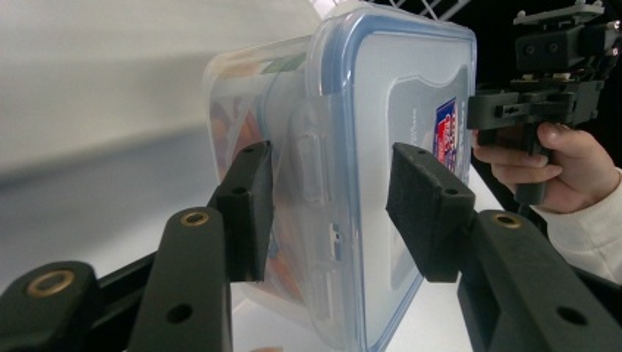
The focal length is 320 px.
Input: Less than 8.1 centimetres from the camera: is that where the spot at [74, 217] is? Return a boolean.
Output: false
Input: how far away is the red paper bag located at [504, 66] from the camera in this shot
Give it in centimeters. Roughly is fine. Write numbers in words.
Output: not in the image
